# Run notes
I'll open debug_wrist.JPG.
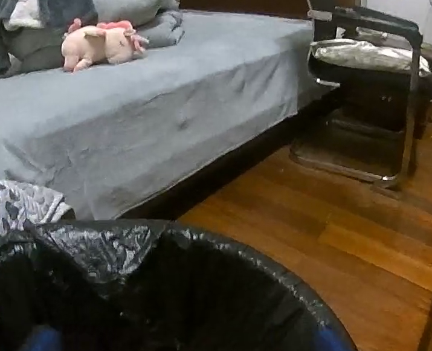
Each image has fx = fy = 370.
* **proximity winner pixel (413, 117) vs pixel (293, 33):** Pixel (413, 117)
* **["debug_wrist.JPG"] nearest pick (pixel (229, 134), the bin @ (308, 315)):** The bin @ (308, 315)
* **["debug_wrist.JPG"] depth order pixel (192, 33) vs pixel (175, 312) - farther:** Pixel (192, 33)
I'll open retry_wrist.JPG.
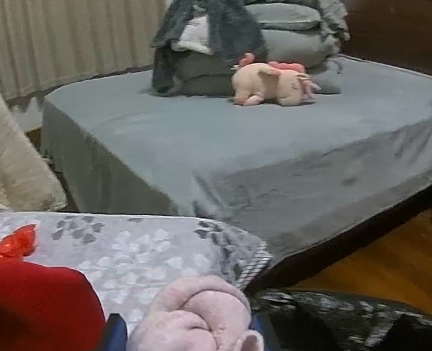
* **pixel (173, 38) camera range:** 57.8 in
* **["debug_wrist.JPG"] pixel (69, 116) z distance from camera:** 31.8 in
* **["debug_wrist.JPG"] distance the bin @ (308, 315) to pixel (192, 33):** 63.4 in
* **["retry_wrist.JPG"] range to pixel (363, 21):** 92.5 in
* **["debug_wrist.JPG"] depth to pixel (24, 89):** 41.3 in
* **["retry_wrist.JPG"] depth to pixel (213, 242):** 19.4 in
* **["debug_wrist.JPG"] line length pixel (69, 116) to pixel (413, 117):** 43.7 in
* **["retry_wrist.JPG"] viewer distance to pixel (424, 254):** 47.3 in
